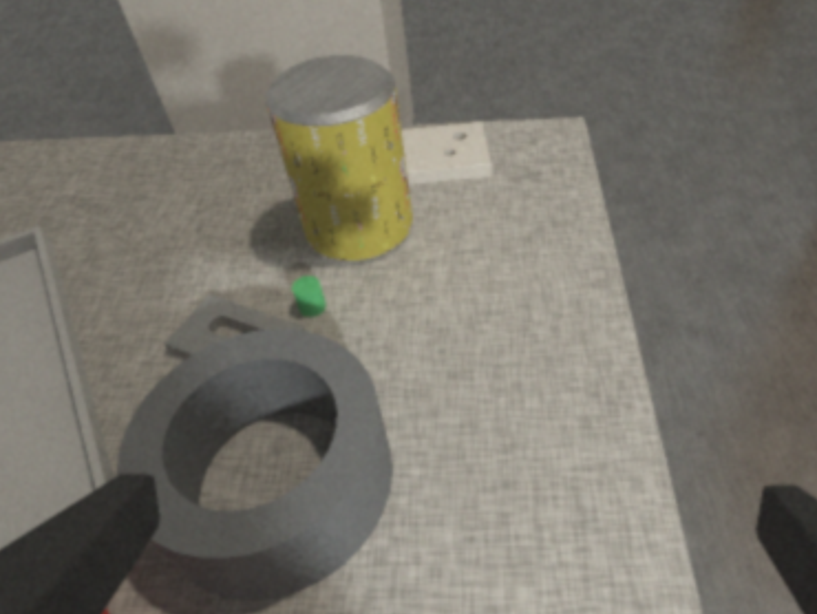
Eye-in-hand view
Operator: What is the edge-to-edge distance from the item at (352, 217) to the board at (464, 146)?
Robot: 1.0 cm
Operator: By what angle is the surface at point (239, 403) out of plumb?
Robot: 0°
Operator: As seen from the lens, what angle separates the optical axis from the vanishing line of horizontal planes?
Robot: 48°
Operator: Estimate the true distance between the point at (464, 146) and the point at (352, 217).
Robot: 13.5 cm
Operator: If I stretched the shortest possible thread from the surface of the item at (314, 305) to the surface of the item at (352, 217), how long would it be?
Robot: 3.0 cm
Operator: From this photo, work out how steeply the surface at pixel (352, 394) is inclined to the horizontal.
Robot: 0°
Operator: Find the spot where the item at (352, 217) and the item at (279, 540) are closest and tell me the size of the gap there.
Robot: 9.3 cm
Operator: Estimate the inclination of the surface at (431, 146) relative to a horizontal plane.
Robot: 0°
